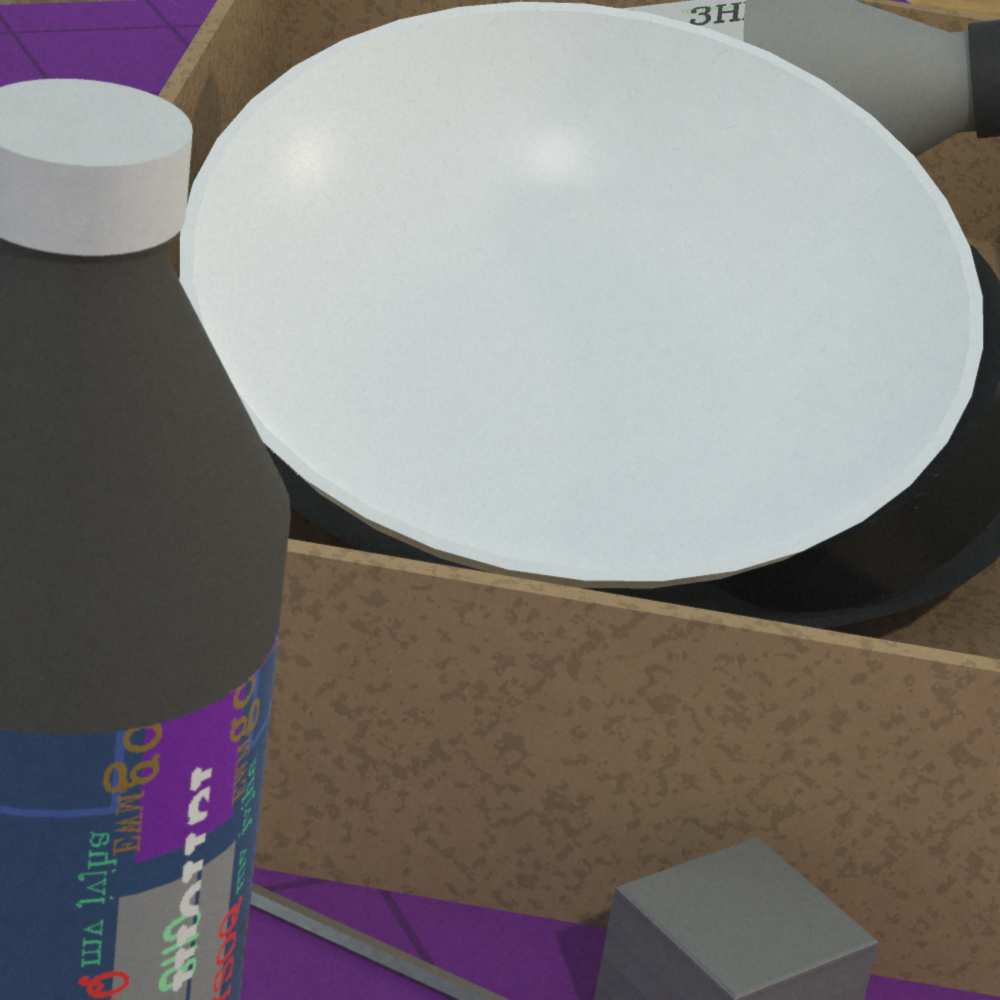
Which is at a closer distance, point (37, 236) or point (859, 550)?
point (37, 236)

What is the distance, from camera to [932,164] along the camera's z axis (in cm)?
84.9

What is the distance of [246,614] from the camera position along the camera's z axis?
0.385 meters

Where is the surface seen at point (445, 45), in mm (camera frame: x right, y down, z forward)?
(-13, -110, 649)

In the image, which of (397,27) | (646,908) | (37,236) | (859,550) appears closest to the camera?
(37,236)

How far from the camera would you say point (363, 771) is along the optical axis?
0.526m

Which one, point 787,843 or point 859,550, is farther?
point 859,550

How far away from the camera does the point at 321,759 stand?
0.526 meters

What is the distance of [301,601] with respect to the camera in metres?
0.508

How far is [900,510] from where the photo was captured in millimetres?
587

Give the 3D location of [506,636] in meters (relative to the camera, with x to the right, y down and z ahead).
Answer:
(0.001, 0.026, 0.507)

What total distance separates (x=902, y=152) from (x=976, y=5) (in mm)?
1094

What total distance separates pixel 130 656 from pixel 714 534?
238 mm

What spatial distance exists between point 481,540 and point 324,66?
128mm

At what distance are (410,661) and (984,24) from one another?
27.4 cm

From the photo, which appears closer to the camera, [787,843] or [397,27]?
[787,843]

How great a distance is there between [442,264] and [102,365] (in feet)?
0.930

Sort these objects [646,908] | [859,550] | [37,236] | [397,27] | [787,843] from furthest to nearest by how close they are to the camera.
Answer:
1. [397,27]
2. [859,550]
3. [787,843]
4. [646,908]
5. [37,236]

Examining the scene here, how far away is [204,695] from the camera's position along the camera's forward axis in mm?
384

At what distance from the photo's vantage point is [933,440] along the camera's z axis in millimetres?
573

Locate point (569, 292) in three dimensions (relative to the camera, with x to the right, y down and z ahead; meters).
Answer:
(0.017, -0.050, 0.642)

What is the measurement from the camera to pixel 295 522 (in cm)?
65.3

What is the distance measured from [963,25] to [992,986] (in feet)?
1.254
